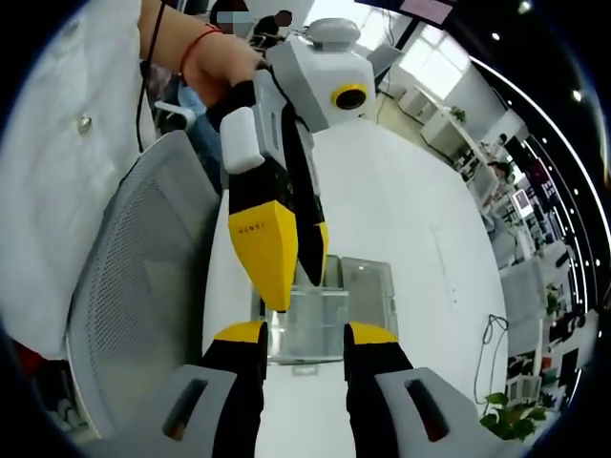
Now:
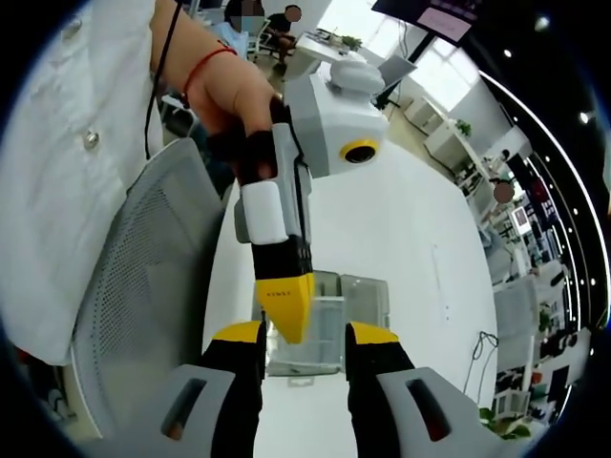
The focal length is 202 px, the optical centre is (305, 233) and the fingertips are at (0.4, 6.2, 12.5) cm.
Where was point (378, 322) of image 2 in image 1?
[383, 307]
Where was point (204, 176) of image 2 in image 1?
[200, 171]
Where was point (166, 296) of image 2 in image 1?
[165, 290]
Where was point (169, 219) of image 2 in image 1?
[165, 212]
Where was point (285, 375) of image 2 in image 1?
[289, 364]
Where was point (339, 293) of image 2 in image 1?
[340, 276]
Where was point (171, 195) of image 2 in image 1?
[166, 188]
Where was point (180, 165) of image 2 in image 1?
[174, 157]
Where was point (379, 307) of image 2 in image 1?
[383, 290]
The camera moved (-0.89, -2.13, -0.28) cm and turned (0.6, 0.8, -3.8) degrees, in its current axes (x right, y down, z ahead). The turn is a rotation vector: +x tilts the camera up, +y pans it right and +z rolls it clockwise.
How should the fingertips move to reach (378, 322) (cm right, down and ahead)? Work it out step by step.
Same point in image 1: (383, 307)
Lens distortion: too large to triangulate
Estimated depth ≈ 32.9 cm
Right of the camera ≈ 13.3 cm
Down from the camera ≈ 16.5 cm
From the fingertips = (right, down, depth) − fingertips = (13.3, 16.5, 32.9) − (0.4, 6.2, 12.5) = (12.9, 10.3, 20.4) cm
Would closing now pinch that exact spot? no
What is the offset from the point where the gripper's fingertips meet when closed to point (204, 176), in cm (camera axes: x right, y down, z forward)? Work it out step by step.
Same point in image 1: (200, 171)
Lens distortion: too large to triangulate
Estimated depth ≈ 26.3 cm
Right of the camera ≈ -14.9 cm
Down from the camera ≈ -8.3 cm
From the fingertips = (right, down, depth) − fingertips = (-14.9, -8.3, 26.3) − (0.4, 6.2, 12.5) = (-15.3, -14.5, 13.8) cm
Would closing now pinch that exact spot? no
